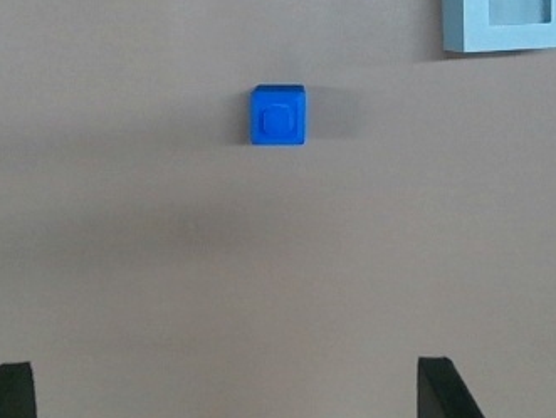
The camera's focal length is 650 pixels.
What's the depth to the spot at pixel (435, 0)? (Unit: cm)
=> 57.6
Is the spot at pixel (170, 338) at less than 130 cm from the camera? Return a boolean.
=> True
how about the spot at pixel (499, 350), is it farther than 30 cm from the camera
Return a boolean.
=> True
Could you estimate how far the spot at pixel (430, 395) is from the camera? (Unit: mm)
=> 139
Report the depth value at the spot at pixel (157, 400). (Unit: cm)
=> 68.7
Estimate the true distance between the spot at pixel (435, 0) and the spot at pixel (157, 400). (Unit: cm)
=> 48.2
